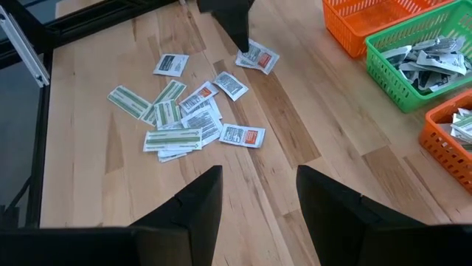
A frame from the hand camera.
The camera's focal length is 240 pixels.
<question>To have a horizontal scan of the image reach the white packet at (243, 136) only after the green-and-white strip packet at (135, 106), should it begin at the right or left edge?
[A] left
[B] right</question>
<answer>A</answer>
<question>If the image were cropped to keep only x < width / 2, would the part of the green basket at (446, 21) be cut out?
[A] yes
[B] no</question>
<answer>A</answer>
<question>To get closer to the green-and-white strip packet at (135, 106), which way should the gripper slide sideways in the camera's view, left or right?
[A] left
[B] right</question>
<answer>A</answer>
